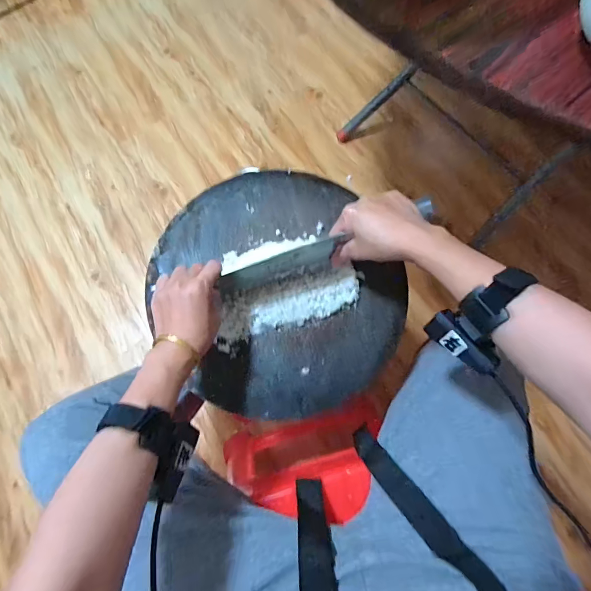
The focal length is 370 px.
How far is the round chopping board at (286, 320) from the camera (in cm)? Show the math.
Endpoints: (144, 296), (409, 296)
Real size ≈ 35.6 cm
Size in the image = 409 − 144 = 265 px
Distance = focal length × real size / size in the image = 370 × 35.6 / 265 = 49.7 cm
